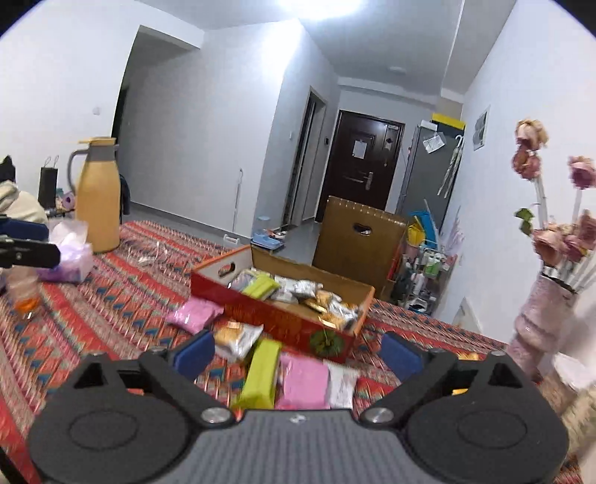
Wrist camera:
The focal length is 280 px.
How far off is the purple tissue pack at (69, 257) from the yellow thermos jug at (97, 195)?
Roughly 0.21 m.
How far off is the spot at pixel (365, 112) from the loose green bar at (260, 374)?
Roughly 4.88 m.
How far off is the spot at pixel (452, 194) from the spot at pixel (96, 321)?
Roughly 3.06 m.
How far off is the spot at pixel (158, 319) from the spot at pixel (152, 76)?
Roughly 4.30 m.
